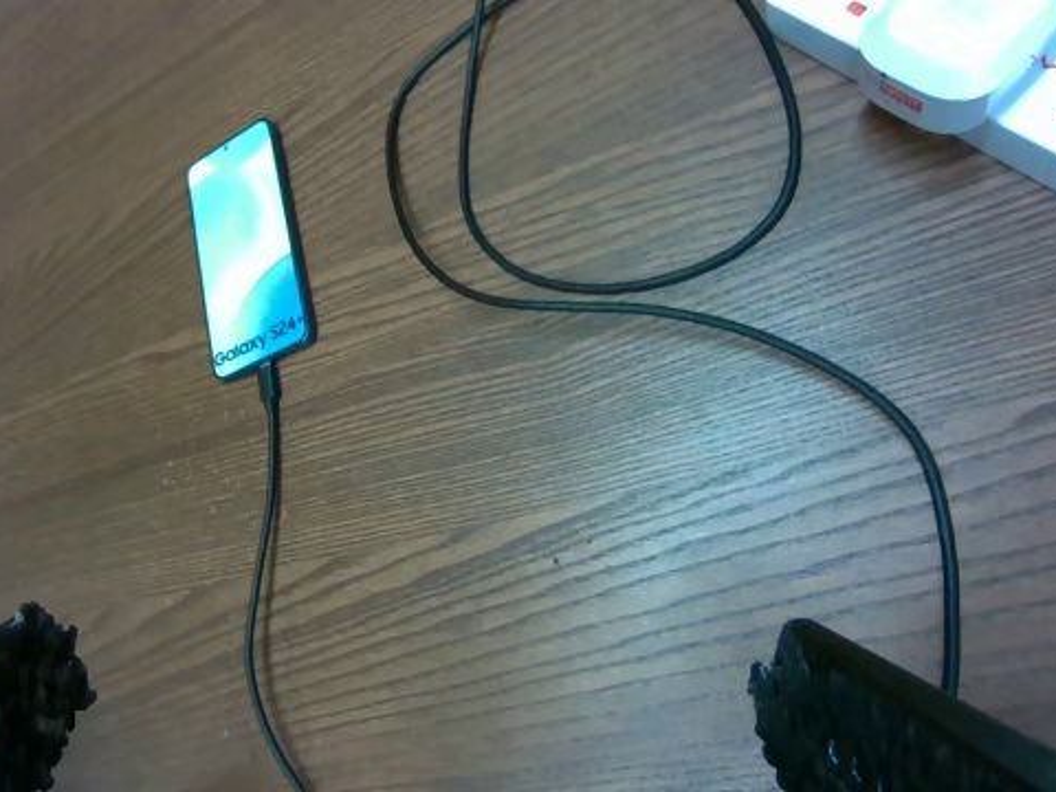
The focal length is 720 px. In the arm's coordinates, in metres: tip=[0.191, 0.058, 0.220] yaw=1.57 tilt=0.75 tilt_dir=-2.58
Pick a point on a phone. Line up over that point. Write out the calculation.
Phone: at (256, 304)
Spot straight below the gripper: (680, 567)
Gap right in the image ~ -0.233 m
Gap up in the image ~ 0.147 m
Image right, in the arm's axes = (cos(yaw), sin(yaw)) = (cos(1.57), sin(1.57)) = (0.001, 1.000)
Image up, in the arm's axes = (-sin(yaw), cos(yaw)) = (-1.000, 0.001)
Move = gap right * image right + gap up * image up = -0.233 * (0.001, 1.000) + 0.147 * (-1.000, 0.001) = (-0.147, -0.233) m
Target = tip + move = (0.191, 0.058) + (-0.147, -0.233) = (0.044, -0.175) m
Distance to move = sqrt((-0.147)**2 + (-0.233)**2) = 0.275 m
Lined up before the move (within 0.02 m)? 0.275 >= 0.02, so no
